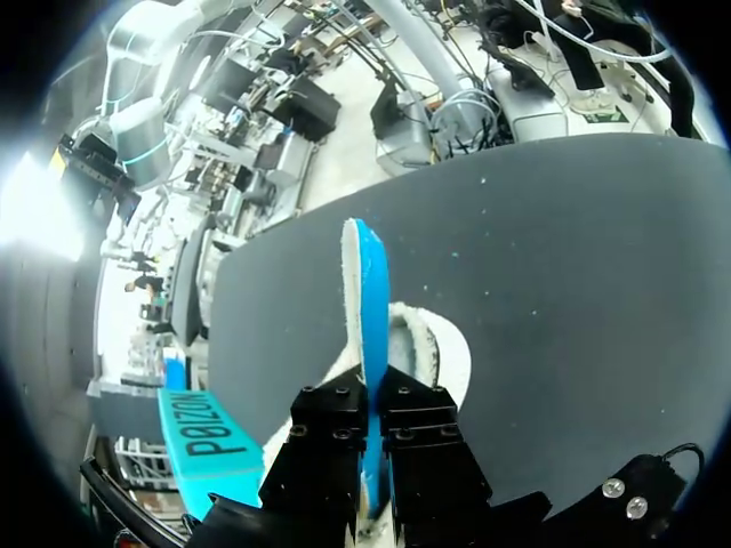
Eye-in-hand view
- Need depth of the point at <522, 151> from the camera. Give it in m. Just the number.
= 0.151
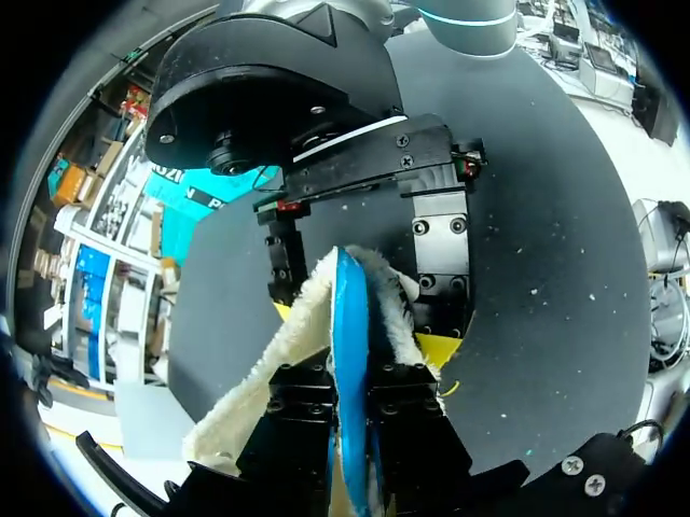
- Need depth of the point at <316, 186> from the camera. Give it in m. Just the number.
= 0.106
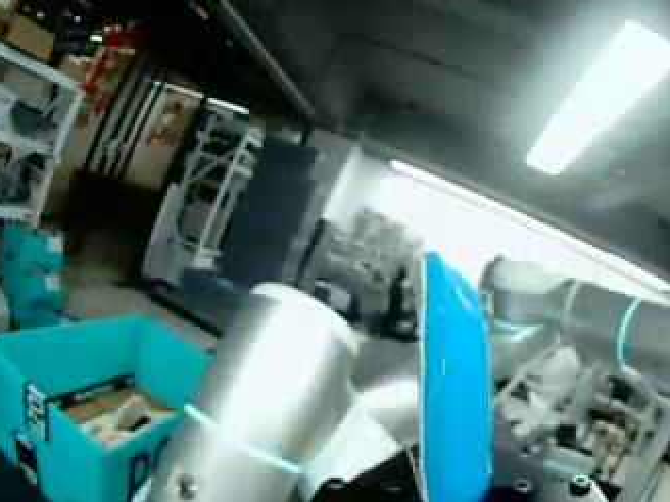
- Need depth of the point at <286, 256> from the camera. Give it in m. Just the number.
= 1.978
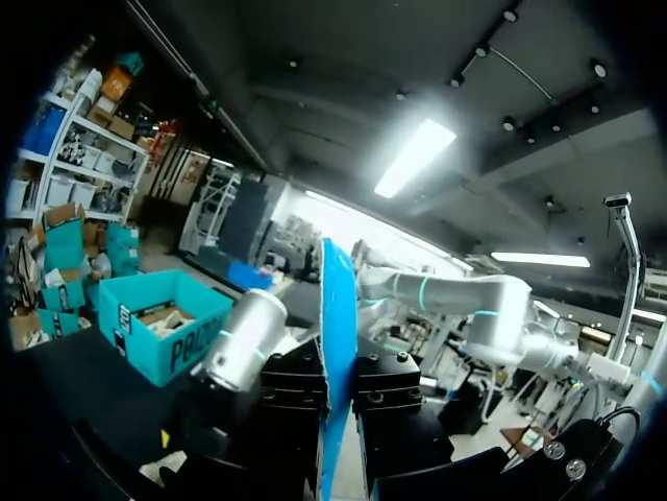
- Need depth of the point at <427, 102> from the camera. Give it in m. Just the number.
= 1.851
